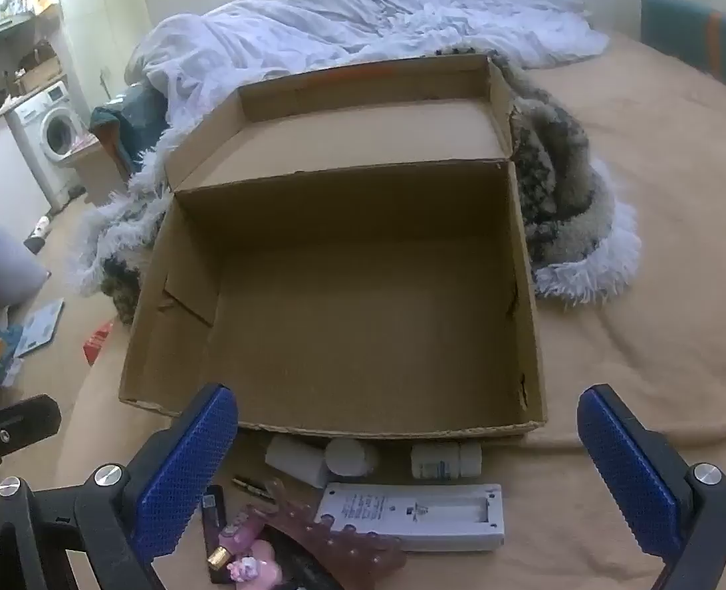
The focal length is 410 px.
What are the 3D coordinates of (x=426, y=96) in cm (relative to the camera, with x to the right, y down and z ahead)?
(6.5, -21.4, 40.1)

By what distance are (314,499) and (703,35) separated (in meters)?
1.472

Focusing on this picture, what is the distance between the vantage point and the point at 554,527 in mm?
216

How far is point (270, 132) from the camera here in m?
0.394

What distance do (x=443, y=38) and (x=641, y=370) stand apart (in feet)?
3.304

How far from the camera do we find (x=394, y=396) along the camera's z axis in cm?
31.4

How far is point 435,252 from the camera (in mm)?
364

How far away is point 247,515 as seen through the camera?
0.248m

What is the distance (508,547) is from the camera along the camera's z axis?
216 millimetres

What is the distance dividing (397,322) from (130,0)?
3945mm

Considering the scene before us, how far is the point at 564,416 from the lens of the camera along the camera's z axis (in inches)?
10.70

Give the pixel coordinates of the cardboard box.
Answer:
[348,430]

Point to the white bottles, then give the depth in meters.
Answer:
(447, 459), 0.257 meters

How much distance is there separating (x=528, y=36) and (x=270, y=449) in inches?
45.37

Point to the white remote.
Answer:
(414,516)

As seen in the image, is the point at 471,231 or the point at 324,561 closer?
the point at 324,561

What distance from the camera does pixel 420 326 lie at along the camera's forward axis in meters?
0.337

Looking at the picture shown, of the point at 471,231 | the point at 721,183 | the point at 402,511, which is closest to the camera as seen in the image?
the point at 402,511

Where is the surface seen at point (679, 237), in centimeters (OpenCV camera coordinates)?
(35.8, -6.2, 36.1)

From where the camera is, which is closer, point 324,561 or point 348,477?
point 324,561
